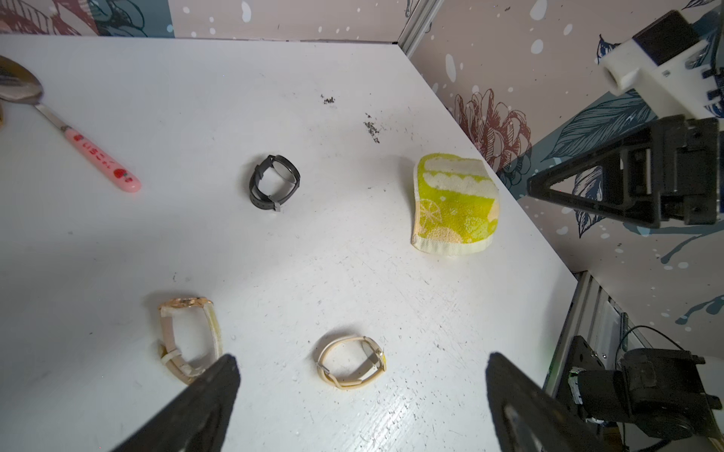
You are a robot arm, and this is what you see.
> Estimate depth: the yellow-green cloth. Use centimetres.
37.9 centimetres
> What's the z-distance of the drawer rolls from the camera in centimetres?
I can't see the drawer rolls here.
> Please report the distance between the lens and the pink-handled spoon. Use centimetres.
24.8 centimetres
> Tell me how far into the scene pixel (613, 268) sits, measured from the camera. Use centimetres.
57.7 centimetres
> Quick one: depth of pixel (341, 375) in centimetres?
27.3 centimetres
